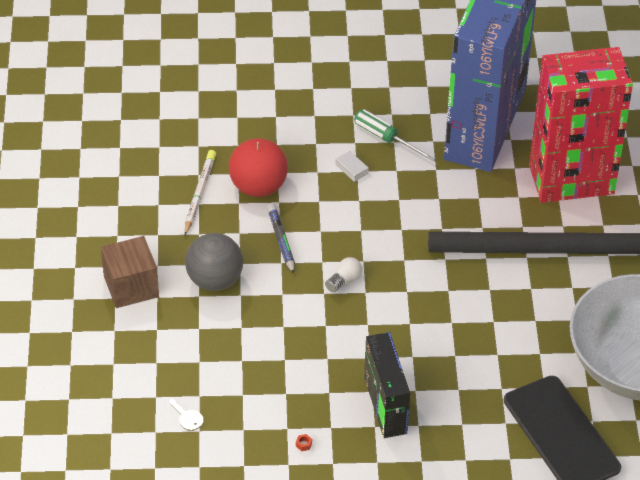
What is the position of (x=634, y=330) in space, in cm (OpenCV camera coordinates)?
(35.6, 10.2, 244.7)

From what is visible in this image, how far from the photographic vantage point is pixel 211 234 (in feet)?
8.08

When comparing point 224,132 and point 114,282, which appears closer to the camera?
point 114,282

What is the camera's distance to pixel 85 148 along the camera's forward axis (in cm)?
263.6

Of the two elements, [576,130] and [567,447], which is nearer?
[567,447]

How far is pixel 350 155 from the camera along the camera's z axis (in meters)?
2.62

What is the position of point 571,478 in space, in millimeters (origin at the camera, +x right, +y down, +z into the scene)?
(269, 255, 2310)

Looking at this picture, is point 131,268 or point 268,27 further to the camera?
point 268,27

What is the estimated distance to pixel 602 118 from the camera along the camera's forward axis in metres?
2.49

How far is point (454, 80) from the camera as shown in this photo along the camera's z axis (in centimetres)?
252.6

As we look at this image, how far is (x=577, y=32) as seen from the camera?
2783mm

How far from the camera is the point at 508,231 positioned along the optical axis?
255.4 cm

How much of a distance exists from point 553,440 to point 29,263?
0.64 m

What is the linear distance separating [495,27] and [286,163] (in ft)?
0.97

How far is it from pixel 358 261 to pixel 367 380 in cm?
16.5

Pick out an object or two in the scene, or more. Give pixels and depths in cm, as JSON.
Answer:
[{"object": "pencil", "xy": [199, 190], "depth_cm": 257.9}, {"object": "bulb", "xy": [344, 274], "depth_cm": 247.8}]

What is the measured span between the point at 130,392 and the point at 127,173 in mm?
332

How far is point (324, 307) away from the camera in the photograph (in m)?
2.47
